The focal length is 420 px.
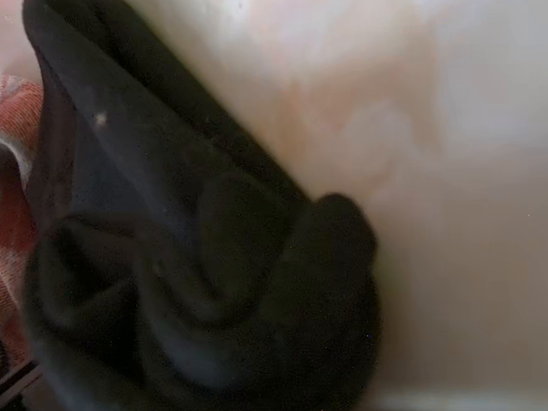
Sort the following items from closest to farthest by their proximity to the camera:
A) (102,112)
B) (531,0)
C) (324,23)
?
(531,0)
(324,23)
(102,112)

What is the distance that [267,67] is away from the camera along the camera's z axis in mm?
80

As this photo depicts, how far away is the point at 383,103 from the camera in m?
0.06

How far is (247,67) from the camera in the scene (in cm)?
8.4

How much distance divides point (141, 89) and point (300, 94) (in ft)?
0.13

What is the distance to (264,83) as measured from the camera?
0.264 feet

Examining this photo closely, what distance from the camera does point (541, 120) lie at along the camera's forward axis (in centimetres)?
4.7

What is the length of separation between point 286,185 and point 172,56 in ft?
0.17

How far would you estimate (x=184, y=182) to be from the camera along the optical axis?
7.9 cm

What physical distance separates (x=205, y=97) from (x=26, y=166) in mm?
191

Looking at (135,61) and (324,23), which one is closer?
(324,23)

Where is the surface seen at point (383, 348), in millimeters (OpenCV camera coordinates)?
(16, 20, 65)

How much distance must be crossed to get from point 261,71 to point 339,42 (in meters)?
0.02

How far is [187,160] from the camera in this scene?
0.08 meters

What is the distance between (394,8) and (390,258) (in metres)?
0.03

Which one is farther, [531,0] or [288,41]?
[288,41]

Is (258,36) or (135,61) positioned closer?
(258,36)

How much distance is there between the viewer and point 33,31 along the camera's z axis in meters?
0.11

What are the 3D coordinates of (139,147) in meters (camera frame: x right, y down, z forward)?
(-0.028, -0.011, 0.083)

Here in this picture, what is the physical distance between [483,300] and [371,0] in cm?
3.9

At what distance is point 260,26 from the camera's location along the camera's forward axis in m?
0.08

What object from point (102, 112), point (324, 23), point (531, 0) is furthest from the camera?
point (102, 112)

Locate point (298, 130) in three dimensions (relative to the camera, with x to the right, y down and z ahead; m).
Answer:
(0.004, -0.012, 0.075)
